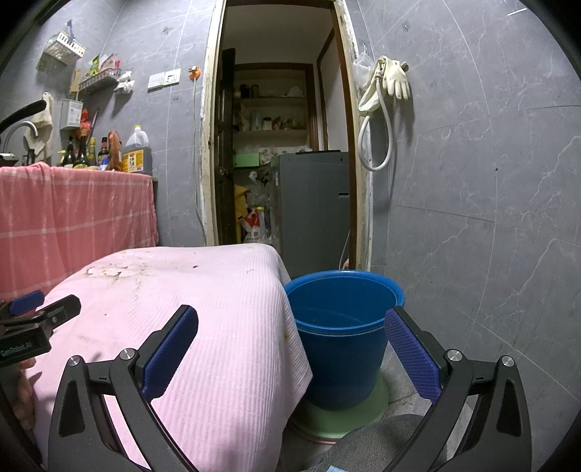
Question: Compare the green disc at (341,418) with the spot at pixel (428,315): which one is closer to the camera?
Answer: green disc at (341,418)

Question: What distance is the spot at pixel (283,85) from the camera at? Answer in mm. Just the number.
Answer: 1944

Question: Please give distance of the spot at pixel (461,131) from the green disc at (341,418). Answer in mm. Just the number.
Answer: 861

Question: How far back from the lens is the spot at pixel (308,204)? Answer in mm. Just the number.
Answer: 1324

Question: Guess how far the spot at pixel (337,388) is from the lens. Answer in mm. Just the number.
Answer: 383

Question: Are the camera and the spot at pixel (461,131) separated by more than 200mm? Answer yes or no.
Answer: Yes.

